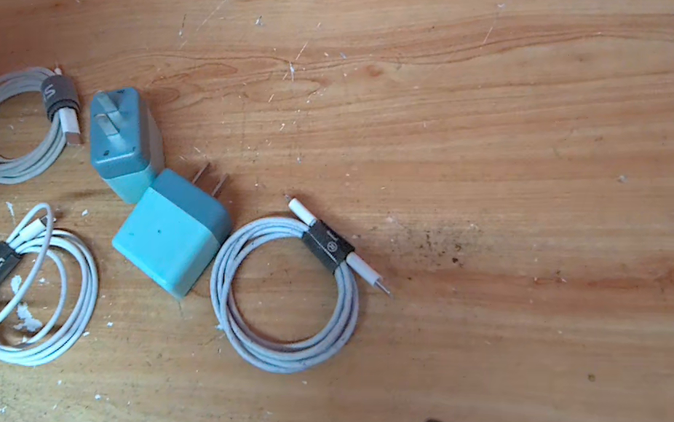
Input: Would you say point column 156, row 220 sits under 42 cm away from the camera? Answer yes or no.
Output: yes
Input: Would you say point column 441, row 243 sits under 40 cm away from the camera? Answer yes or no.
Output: yes
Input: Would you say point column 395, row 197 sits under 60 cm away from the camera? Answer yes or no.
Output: yes
